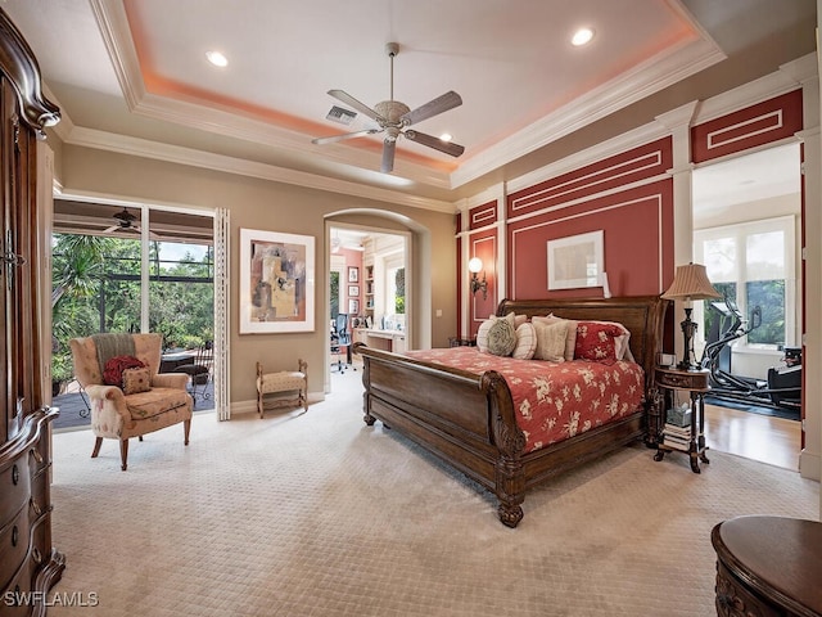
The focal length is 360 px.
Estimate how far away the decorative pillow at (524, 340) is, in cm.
356.0
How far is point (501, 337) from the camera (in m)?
3.71
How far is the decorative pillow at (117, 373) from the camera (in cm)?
316.4
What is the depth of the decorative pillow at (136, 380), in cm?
321.5
